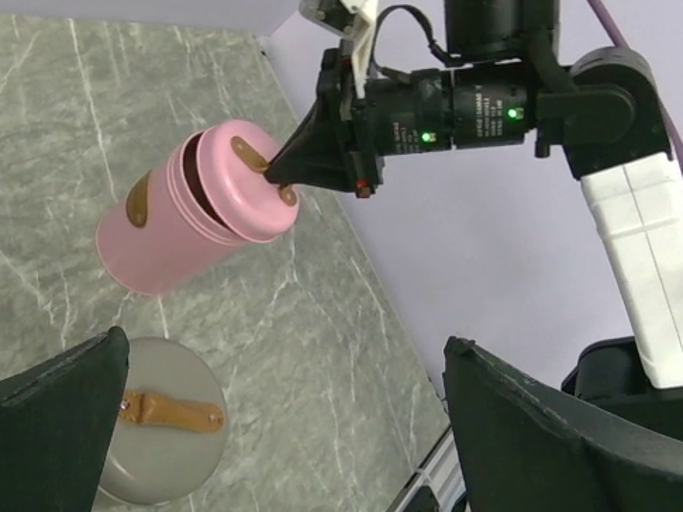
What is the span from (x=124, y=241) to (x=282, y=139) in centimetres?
38.8

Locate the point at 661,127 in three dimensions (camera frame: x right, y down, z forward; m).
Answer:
(0.195, -0.079, 0.351)

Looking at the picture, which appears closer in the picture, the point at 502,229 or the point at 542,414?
the point at 542,414

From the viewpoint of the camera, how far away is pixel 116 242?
1.683 ft

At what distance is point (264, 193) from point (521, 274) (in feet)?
1.634

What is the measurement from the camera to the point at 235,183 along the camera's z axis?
43.6 cm

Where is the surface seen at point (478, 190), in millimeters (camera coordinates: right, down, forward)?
(199, -95, 826)

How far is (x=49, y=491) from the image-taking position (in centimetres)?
10.1

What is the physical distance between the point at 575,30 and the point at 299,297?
484 millimetres

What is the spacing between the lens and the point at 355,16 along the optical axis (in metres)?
0.347

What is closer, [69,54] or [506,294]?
[69,54]

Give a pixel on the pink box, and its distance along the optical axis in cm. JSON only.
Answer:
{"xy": [175, 228], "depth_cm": 46.7}

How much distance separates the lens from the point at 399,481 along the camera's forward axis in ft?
2.427

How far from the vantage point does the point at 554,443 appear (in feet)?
0.276

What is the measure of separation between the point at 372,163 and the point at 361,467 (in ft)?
1.452

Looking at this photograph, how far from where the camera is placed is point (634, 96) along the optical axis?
348 millimetres

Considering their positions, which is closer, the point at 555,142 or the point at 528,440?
the point at 528,440

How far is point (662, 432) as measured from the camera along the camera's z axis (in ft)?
1.357
